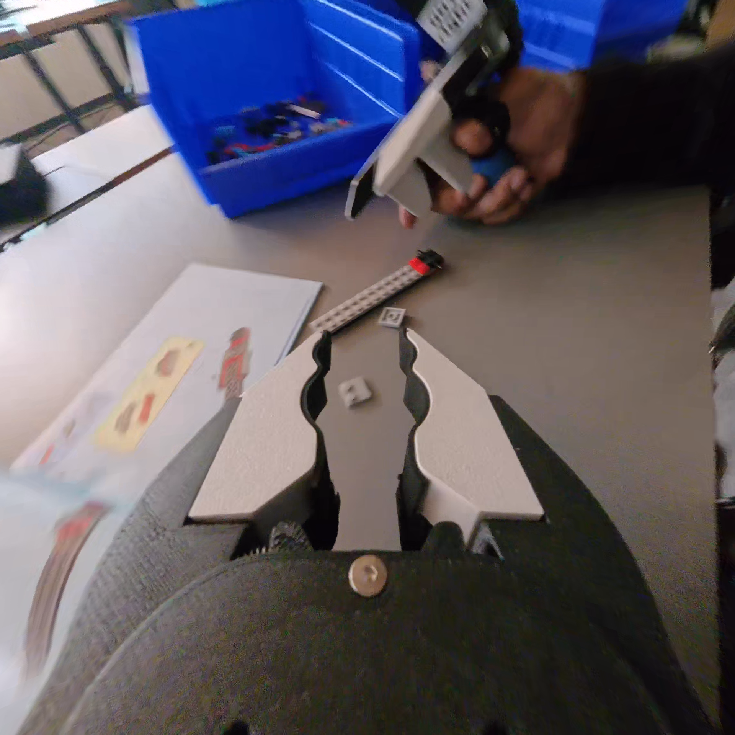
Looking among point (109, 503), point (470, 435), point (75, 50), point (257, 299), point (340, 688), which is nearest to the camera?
point (340, 688)

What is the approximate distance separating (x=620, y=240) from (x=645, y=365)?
0.426ft

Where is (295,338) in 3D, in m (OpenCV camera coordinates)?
(-0.052, -0.021, 0.225)

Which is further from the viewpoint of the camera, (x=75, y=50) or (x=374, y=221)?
(x=75, y=50)

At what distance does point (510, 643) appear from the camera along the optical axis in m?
0.043

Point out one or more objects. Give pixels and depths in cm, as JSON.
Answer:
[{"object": "black sleeve", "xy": [652, 123], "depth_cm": 24.8}]

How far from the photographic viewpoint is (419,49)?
0.269 m

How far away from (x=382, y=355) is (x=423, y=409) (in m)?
0.121

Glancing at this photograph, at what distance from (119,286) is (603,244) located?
1.361 ft

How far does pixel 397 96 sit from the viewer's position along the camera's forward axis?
28.9 centimetres

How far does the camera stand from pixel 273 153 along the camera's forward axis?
0.269m

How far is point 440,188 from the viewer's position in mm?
256

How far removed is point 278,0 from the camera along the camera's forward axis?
391 mm

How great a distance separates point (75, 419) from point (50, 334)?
0.311 ft

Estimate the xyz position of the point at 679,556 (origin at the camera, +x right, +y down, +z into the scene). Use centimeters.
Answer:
(14.6, 8.9, 14.5)

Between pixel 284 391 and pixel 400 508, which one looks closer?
pixel 284 391

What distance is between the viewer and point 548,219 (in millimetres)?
282

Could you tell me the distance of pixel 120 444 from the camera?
186 mm
